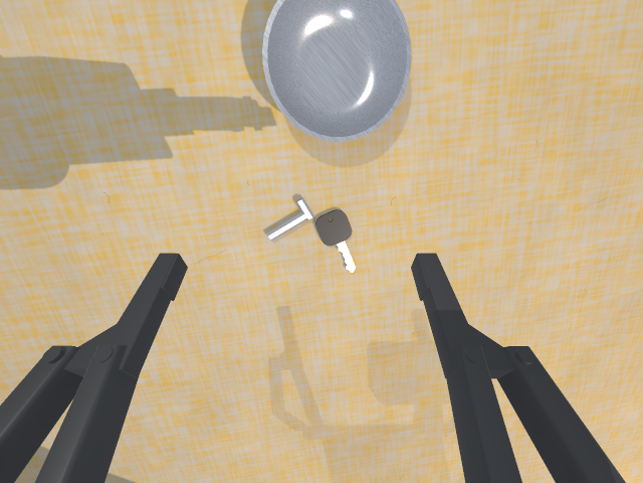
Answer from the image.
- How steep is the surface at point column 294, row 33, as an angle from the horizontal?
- 43°
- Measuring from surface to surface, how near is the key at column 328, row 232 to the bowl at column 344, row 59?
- 5 centimetres
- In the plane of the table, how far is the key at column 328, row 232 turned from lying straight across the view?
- 67°
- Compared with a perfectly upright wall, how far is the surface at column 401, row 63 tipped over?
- 28°
